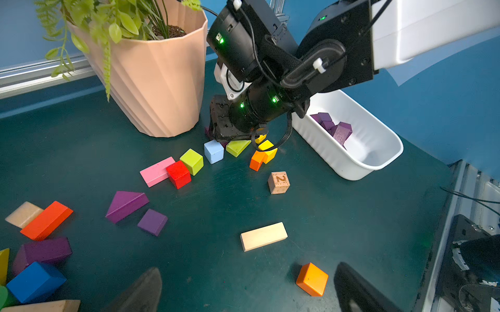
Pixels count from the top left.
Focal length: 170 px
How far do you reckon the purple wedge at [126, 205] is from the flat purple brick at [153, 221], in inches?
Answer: About 1.8 in.
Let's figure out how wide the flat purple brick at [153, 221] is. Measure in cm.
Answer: It's about 3.4 cm across.
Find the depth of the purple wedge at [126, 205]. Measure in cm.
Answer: The purple wedge at [126, 205] sits about 26.3 cm away.
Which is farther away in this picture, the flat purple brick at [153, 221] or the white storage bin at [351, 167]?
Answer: I think the white storage bin.
